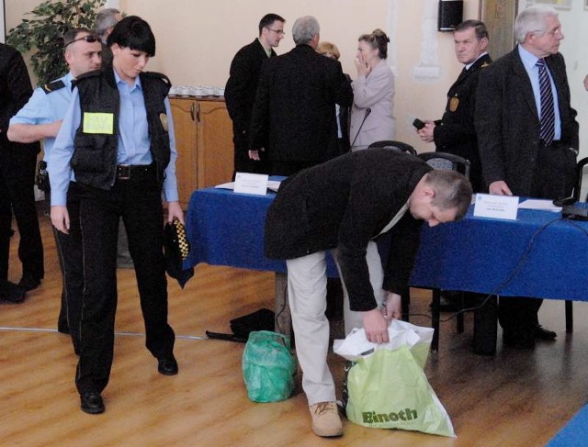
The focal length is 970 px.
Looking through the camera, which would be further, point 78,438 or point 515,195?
point 515,195

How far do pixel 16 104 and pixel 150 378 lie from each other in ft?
6.89

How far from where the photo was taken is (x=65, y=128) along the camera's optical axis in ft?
11.9

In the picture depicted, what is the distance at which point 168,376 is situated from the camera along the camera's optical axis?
4.14 meters

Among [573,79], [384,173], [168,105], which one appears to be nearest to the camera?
[384,173]

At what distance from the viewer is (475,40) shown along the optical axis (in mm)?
4996

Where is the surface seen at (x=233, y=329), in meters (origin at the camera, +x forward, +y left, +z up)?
(4.68, 0.29, -0.52)

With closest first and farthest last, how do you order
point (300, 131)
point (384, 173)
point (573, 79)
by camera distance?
point (384, 173)
point (300, 131)
point (573, 79)

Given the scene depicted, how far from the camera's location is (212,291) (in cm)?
564

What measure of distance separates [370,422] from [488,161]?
151 cm

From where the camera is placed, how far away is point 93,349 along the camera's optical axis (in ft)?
12.1

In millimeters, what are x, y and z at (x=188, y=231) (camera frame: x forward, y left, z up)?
(4352, 474, -37)

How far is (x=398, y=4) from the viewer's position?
23.3 feet

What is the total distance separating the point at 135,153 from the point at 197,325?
145cm

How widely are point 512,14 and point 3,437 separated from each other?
4834 millimetres

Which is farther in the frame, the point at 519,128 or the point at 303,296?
the point at 519,128

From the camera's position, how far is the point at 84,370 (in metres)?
3.73

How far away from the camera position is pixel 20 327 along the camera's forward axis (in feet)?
15.9

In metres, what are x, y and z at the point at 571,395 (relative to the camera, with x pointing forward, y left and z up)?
(3.99, -1.15, -0.71)

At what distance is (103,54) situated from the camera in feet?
12.4

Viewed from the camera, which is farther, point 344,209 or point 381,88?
point 381,88

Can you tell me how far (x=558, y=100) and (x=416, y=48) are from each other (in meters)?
2.68

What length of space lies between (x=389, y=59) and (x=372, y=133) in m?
1.08
